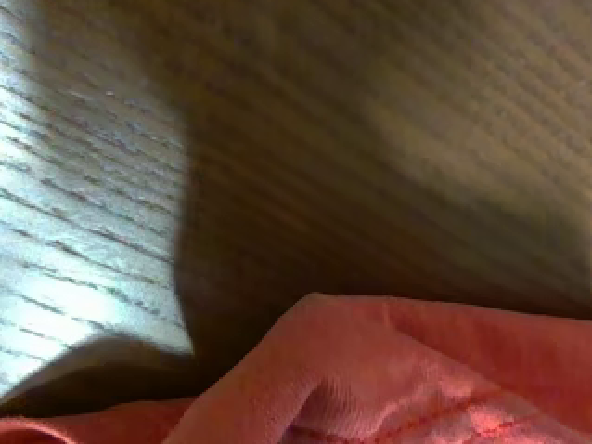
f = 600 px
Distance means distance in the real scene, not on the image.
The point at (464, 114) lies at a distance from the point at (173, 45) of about 54 mm.
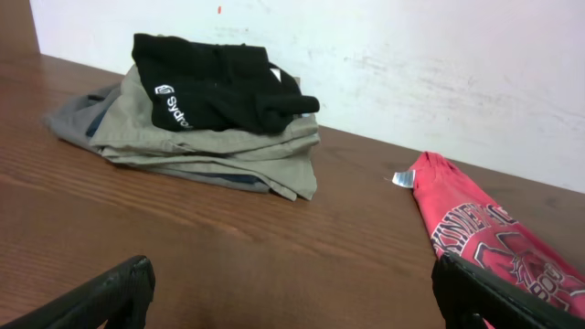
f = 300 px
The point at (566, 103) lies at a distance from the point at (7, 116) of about 929 mm.
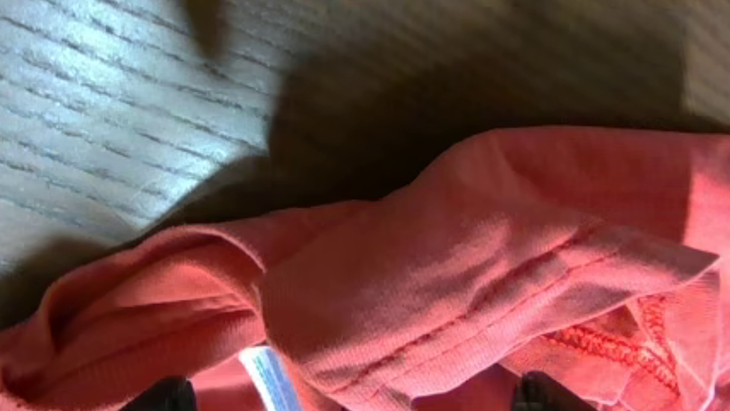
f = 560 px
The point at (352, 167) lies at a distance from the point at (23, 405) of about 89 mm.
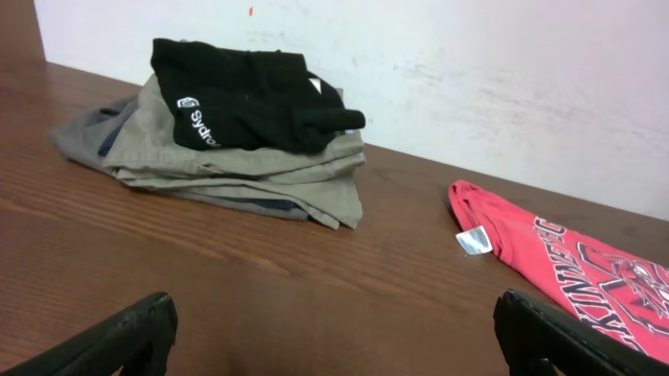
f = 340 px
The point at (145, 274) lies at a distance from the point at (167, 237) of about 47 mm.
